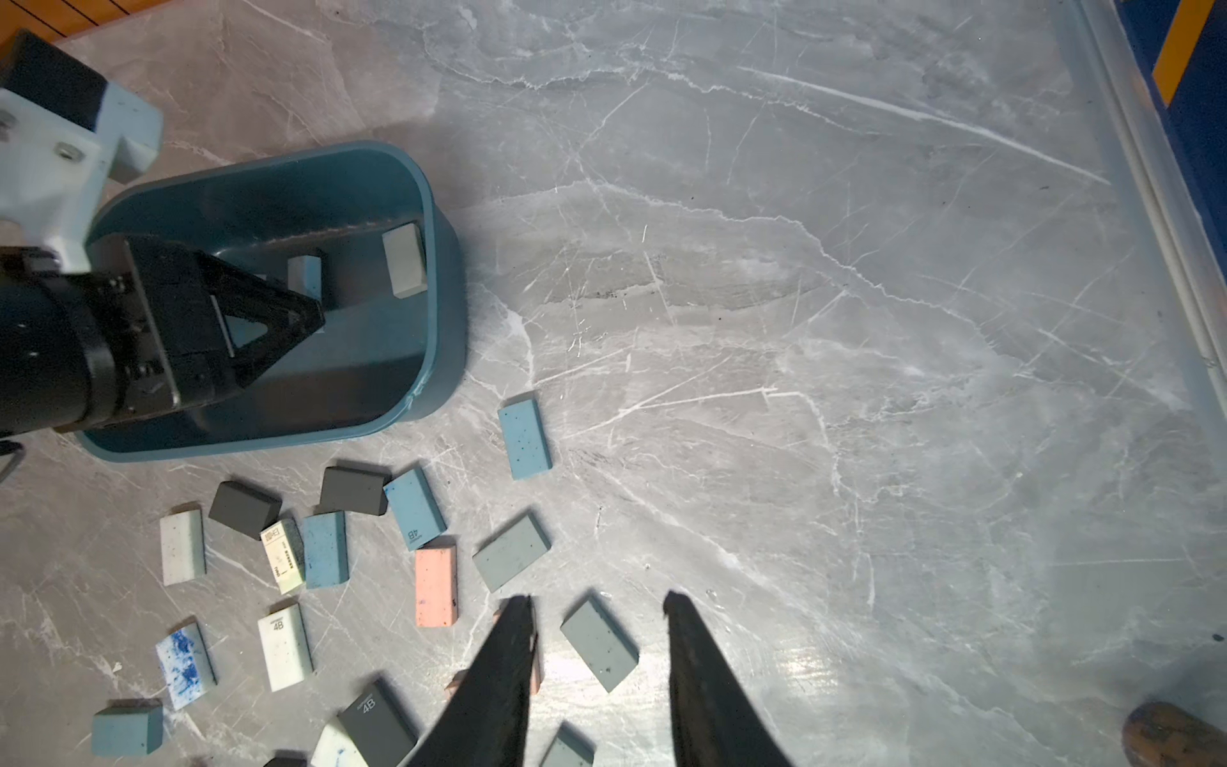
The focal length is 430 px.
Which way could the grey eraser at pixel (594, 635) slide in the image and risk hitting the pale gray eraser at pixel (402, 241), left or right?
Left
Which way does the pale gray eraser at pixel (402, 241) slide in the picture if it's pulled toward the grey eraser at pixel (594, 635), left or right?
Right
